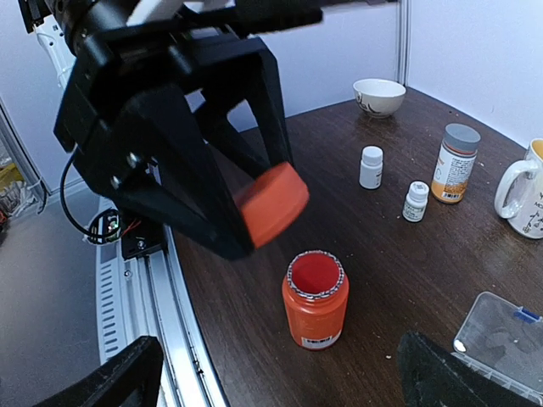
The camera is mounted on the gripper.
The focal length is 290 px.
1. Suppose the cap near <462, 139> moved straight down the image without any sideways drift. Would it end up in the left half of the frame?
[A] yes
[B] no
B
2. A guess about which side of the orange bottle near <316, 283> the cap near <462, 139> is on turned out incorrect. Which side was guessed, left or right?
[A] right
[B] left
B
